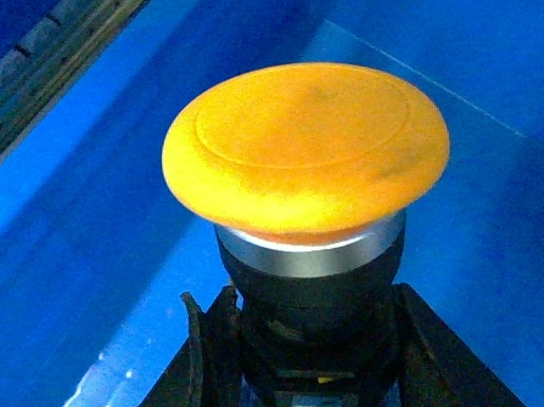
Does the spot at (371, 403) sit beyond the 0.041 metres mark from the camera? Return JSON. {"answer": true}
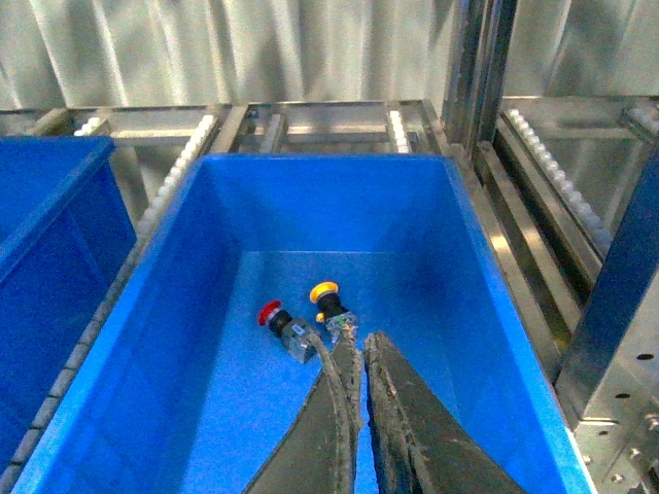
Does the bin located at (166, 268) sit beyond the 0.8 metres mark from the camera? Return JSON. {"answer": false}
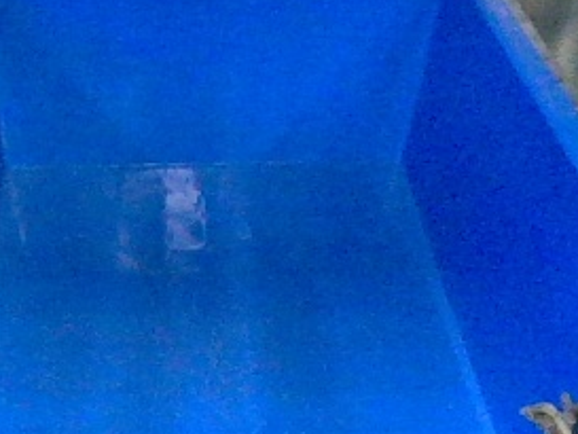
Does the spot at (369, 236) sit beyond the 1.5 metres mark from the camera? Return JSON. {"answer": false}
